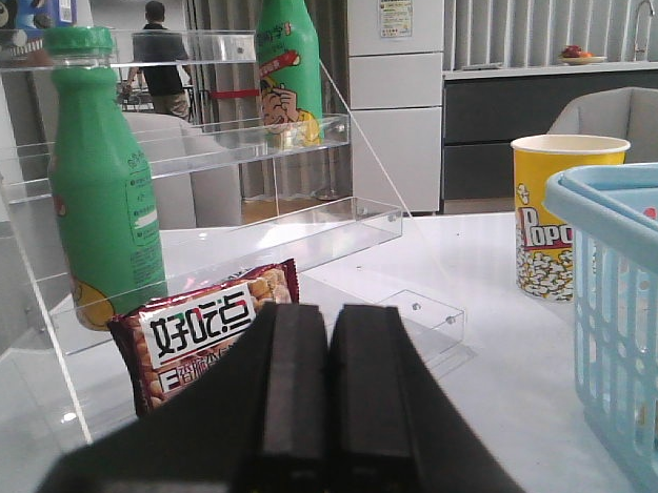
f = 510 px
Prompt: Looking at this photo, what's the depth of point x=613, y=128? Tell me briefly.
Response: Roughly 160.1 centimetres from the viewpoint.

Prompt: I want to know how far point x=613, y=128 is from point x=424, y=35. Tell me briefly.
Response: roughly 181.6 centimetres

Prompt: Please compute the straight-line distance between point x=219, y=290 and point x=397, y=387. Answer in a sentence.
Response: I'd say 30.0 centimetres.

